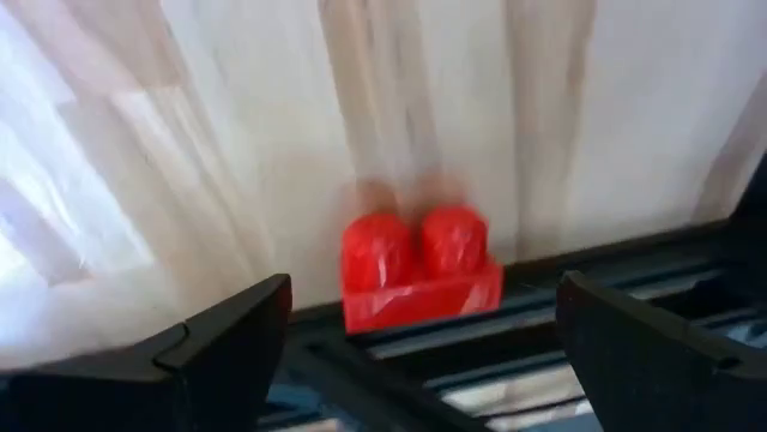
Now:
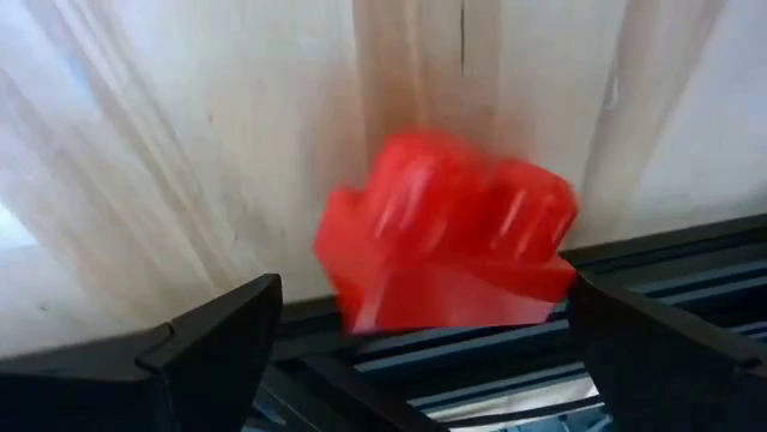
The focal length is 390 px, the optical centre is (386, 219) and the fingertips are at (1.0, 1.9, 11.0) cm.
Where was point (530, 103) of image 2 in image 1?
[464, 162]
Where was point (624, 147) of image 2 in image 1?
[543, 182]
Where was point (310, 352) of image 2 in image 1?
[330, 338]
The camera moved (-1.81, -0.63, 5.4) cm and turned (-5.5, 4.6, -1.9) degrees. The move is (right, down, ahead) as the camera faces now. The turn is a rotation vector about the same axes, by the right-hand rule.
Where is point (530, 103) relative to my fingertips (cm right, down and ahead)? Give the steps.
Same point in image 1: (464, 162)
Lens distortion: small
With the camera's turn undone = (464, 162) rotated by (5.5, -4.6, 1.9) degrees = (435, 126)
Shift in x = 435 − 530 = -95 px
Pixels from centre = 435 − 386 = 49 px
Depth = (focal length × move right − pixels from centre × move ahead) ÷ shift = (390 × (-1.81) − 49 × 5.4) ÷ (-95) = (-705.9 − 264.6) ÷ (-95) = -970.5 ÷ (-95) = 10.2 cm
Right of the camera = (x − centre x) × depth ÷ focal length = (530 − 386) × 10.2 ÷ 390 = 3.8 cm
Down from the camera = (y − centre y) × depth ÷ focal length = (103 − 219) × 10.2 ÷ 390 = -3.0 cm
From the fingertips = (right, down, depth) − fingertips = (3.8, -3.0, 10.2) − (1.0, 1.9, 11.0) = (2.8, -4.9, -0.8) cm
Between the fingers? no
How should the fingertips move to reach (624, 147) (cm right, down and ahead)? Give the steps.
Same point in image 1: (543, 182)
Lens distortion: small
With the camera's turn undone = (543, 182) rotated by (5.5, -4.6, 1.9) degrees = (511, 150)
Shift in x = 511 − 624 = -113 px
Pixels from centre = 511 − 386 = 125 px
Depth = (focal length × move right − pixels from centre × move ahead) ÷ shift = (390 × (-1.81) − 125 × 5.4) ÷ (-113) = (-705.9 − 675) ÷ (-113) = -1380.9 ÷ (-113) = 12.2 cm
Right of the camera = (x − centre x) × depth ÷ focal length = (624 − 386) × 12.2 ÷ 390 = 7.4 cm
Down from the camera = (y − centre y) × depth ÷ focal length = (147 − 219) × 12.2 ÷ 390 = -2.3 cm
From the fingertips = (right, down, depth) − fingertips = (7.4, -2.3, 12.2) − (1.0, 1.9, 11.0) = (6.4, -4.2, 1.2) cm
Between the fingers? no
